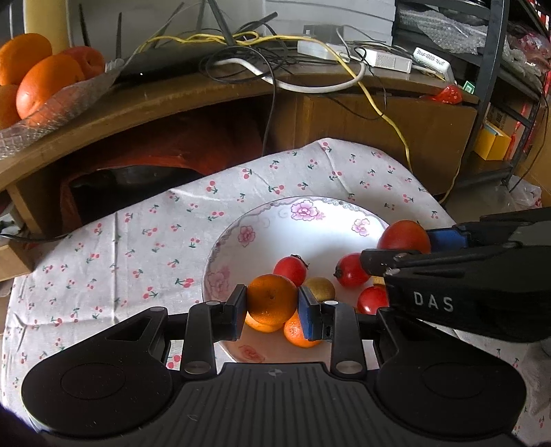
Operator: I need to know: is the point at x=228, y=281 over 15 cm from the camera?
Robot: yes
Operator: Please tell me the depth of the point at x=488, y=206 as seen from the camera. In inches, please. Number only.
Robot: 27.5
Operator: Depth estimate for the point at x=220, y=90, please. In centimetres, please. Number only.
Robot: 24.0
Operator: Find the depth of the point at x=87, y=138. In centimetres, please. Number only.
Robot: 19.8
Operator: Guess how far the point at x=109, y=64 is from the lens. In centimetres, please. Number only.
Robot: 24.0
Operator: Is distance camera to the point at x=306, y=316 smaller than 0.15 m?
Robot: yes
